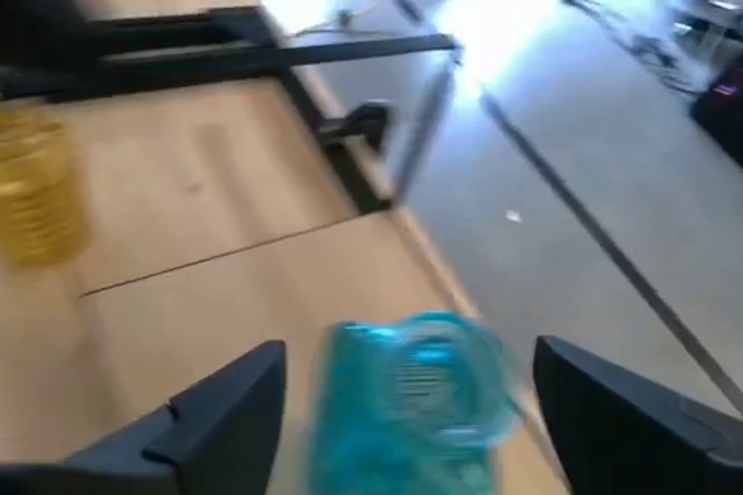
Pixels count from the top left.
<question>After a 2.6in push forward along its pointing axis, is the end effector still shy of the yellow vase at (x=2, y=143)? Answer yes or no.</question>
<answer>yes</answer>
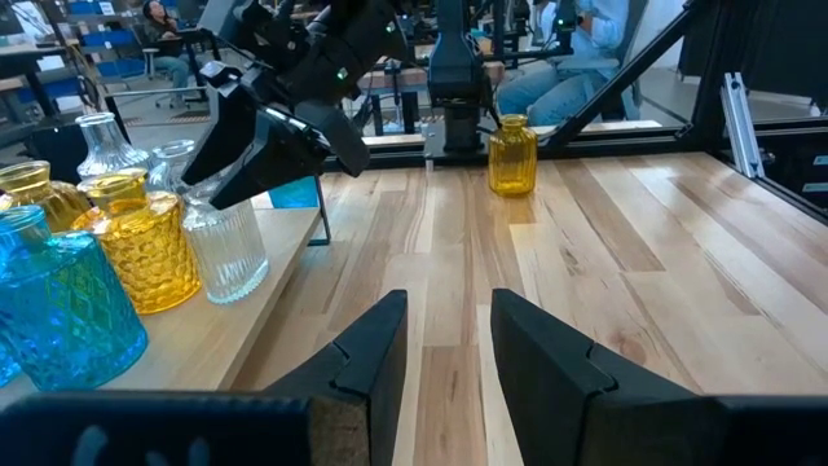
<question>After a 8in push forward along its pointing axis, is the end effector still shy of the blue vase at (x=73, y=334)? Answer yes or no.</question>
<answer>no</answer>
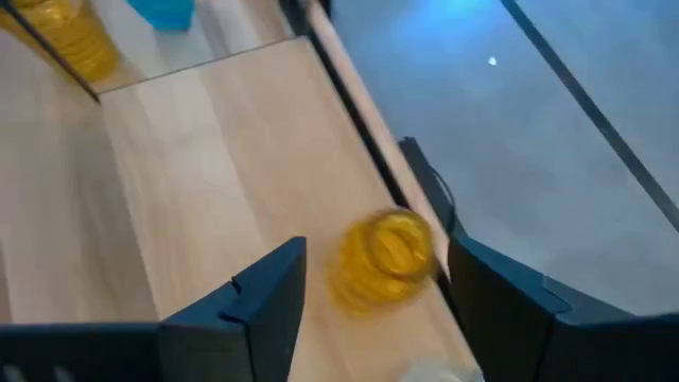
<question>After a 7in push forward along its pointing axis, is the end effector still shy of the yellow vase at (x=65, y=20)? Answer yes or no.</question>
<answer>yes</answer>
